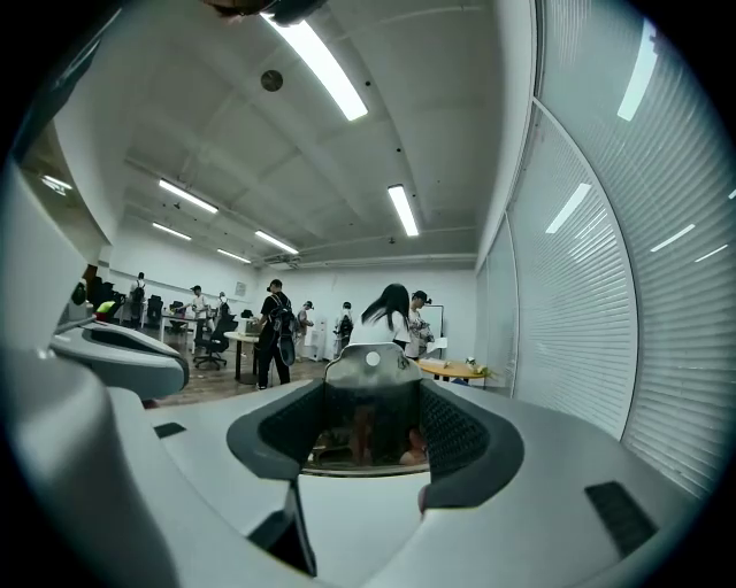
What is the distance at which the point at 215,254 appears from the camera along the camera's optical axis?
16.794 feet

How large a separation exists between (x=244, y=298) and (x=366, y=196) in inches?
233.07

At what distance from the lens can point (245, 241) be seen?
545.4 centimetres

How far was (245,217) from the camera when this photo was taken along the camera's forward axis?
13.139ft

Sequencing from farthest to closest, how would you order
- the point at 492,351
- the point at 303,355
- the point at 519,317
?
the point at 303,355
the point at 492,351
the point at 519,317

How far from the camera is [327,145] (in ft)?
7.116

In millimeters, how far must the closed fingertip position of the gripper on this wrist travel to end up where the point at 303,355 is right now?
5523

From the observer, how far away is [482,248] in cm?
269.0

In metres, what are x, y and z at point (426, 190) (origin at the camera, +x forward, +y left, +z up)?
(2.837, -1.012, 1.970)

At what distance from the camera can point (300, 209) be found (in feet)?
12.557

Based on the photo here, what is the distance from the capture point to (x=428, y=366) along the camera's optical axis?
196.8 centimetres

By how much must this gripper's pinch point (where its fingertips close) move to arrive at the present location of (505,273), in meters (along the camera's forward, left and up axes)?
(1.468, -1.431, 0.297)

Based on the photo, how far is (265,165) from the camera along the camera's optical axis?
98.36 inches

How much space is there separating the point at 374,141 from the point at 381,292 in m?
3.230

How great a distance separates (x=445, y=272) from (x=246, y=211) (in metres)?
5.335

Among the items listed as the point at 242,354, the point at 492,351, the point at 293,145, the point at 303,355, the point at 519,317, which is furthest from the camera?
the point at 303,355

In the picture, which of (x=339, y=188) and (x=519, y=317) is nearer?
(x=519, y=317)

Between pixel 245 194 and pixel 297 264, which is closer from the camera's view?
pixel 245 194

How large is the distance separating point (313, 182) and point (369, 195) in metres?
1.164

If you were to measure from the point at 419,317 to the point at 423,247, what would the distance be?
2452 mm

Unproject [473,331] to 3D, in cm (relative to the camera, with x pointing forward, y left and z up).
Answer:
(324.3, -209.3, -70.9)

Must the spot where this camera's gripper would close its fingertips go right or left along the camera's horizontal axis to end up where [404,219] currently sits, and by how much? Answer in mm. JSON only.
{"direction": "right", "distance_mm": 533}

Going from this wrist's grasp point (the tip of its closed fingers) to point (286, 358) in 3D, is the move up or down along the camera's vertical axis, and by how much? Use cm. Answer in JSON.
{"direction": "down", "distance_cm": 87.1}

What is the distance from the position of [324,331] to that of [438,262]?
11.868 ft

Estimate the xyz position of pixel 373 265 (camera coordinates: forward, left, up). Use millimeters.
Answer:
(4740, -59, 853)

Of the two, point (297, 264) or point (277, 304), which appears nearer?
point (277, 304)

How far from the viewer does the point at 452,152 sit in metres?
1.972
